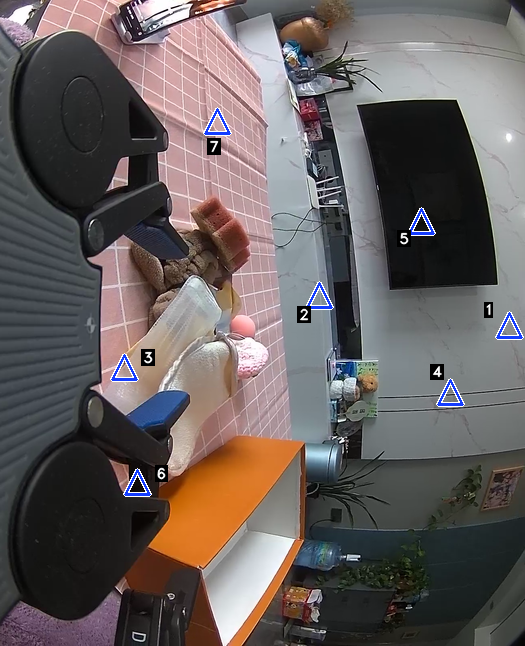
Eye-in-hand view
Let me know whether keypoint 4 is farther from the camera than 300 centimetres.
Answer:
nope
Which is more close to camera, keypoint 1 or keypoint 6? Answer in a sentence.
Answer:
It's keypoint 6.
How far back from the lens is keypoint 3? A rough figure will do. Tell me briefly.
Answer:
Close to 26 centimetres.
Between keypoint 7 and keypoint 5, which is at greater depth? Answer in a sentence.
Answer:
I think keypoint 5.
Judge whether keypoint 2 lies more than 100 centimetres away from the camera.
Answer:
yep
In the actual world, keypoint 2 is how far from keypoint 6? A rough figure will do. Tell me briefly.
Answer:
Around 160 centimetres.
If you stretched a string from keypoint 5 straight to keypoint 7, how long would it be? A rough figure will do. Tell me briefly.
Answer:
roughly 144 centimetres
